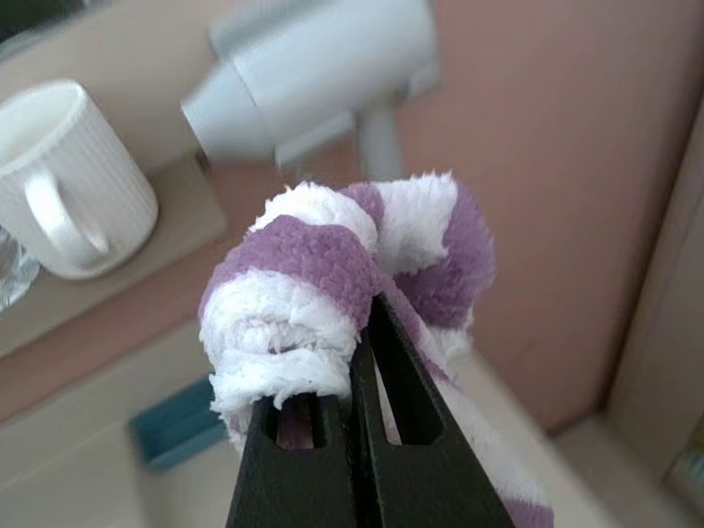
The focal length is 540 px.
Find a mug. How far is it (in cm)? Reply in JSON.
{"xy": [42, 165], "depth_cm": 28.1}
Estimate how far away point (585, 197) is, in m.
0.689
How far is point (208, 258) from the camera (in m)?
0.505
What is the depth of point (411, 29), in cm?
32.8
